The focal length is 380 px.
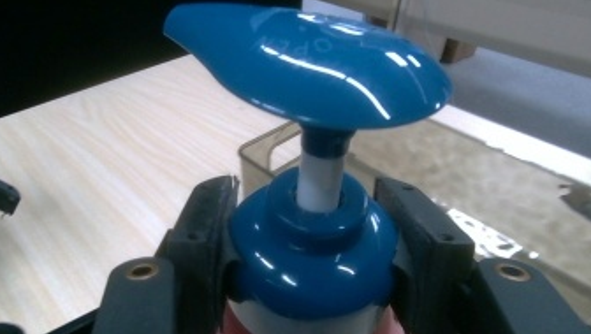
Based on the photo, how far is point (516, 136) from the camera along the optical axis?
46.8 cm

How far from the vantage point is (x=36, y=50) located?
32.24 inches

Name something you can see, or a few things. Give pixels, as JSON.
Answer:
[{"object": "glossy blue collar", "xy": [308, 250]}]

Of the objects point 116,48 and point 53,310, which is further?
point 116,48

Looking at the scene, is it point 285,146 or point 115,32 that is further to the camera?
point 115,32

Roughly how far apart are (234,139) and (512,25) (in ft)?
4.459

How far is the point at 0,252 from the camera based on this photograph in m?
0.293

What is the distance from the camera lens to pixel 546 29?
4.422ft

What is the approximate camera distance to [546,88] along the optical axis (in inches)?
77.40

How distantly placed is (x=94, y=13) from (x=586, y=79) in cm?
226.8

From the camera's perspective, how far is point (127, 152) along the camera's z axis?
0.405 m

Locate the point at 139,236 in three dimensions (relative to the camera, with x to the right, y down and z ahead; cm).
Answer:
(-13.3, 5.9, 31.5)

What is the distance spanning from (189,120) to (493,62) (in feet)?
7.071

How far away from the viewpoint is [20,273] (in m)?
0.279

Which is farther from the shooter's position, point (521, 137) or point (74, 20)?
point (74, 20)

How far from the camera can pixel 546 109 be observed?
71.08 inches

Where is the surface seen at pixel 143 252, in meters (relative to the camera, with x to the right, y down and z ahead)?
(-0.125, 0.070, 0.303)

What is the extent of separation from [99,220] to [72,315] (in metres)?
0.092
